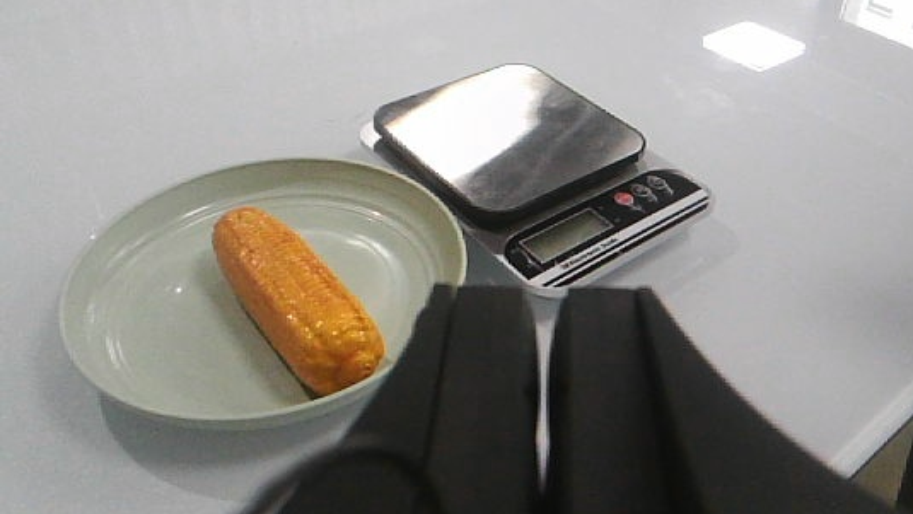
Looking at the corn at (x=319, y=330), how wide is it? -> 41 millimeters
How far does the camera sit from the corn at (x=319, y=330)? -> 377 millimeters
